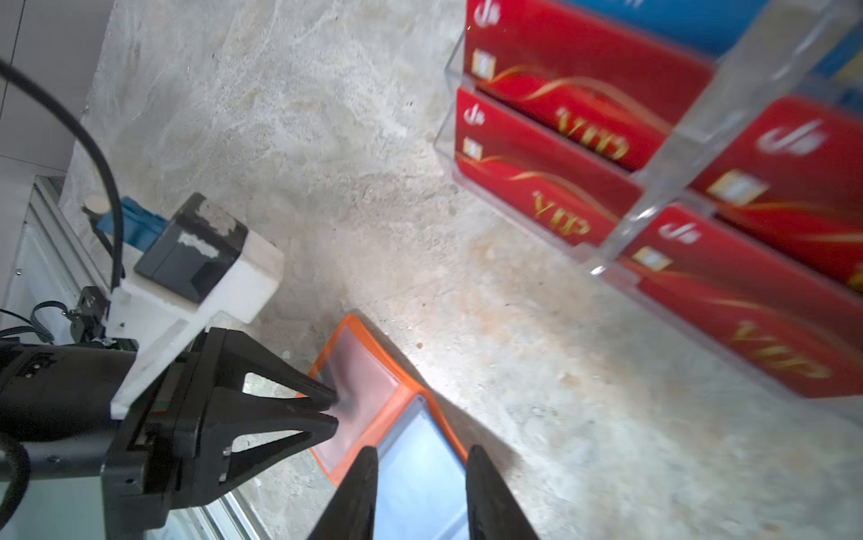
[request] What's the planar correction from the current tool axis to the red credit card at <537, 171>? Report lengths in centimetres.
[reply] 5.6 cm right, then 7.1 cm up.
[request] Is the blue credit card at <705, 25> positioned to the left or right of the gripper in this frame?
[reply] Right.
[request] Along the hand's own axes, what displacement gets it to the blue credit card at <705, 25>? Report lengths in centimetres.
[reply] 8.3 cm right, then 11.2 cm up, then 4.5 cm forward.
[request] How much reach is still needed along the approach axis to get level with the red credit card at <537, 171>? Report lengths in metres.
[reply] 0.081 m.
